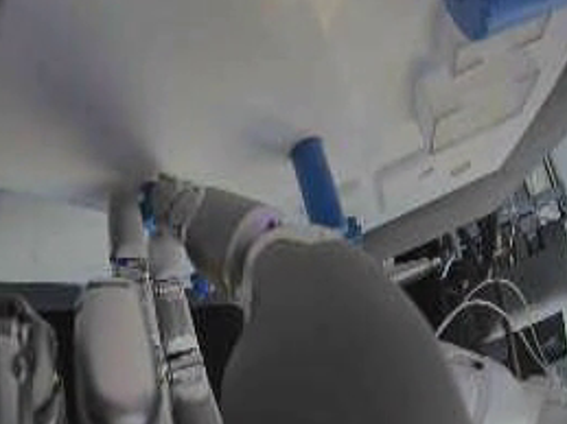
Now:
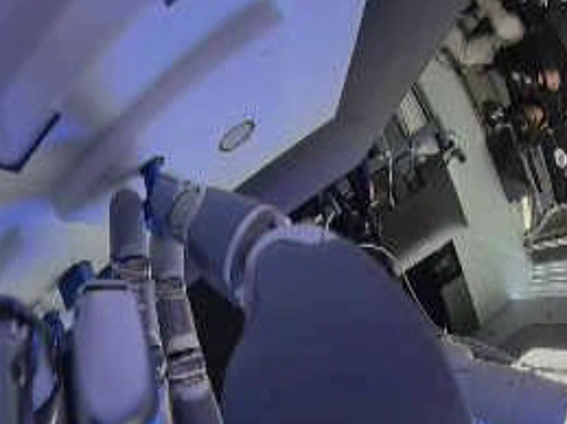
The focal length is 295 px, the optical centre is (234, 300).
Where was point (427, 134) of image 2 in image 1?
[551, 197]
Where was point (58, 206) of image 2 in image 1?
[382, 175]
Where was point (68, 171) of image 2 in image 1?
[403, 160]
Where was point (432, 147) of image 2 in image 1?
[554, 212]
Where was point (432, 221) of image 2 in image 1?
[546, 287]
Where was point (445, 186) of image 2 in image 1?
[563, 255]
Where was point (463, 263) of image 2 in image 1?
out of view
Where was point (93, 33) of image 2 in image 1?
[472, 120]
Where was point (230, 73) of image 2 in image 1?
[475, 138]
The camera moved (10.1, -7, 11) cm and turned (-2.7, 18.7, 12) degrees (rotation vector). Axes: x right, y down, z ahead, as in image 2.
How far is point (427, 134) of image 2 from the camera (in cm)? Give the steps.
Match in image 1: (551, 197)
Lens distortion: too large to triangulate
Estimated depth ≈ 120.9 cm
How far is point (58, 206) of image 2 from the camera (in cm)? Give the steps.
Match in image 1: (382, 175)
Lens distortion: too large to triangulate
Estimated depth ≈ 11.2 cm
